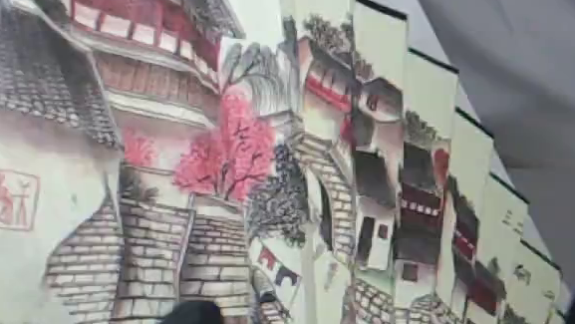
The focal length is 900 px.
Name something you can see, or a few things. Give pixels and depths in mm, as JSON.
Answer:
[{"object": "painted leaf", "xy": [139, 149], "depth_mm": 267}]

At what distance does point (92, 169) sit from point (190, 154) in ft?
0.14

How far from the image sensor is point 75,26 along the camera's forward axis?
9.66 inches

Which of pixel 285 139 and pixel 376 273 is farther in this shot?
pixel 376 273

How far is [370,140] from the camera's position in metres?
0.39

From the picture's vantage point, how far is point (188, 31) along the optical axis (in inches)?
11.20

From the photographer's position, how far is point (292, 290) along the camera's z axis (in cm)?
34.2

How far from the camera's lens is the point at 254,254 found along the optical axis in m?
0.32

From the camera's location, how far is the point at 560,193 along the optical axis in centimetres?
166.8

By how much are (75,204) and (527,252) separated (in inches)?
16.50

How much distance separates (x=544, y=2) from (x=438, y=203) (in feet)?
4.03

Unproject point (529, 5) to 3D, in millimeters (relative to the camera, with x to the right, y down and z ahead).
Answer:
(442, -287, 1604)

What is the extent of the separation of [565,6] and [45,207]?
148.7 centimetres

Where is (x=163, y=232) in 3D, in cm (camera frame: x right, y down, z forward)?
(-3.7, 2.1, 27.8)

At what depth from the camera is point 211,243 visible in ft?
0.98

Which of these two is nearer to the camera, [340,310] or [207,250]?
[207,250]

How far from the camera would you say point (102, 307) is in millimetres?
258

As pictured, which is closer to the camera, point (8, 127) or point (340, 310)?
point (8, 127)
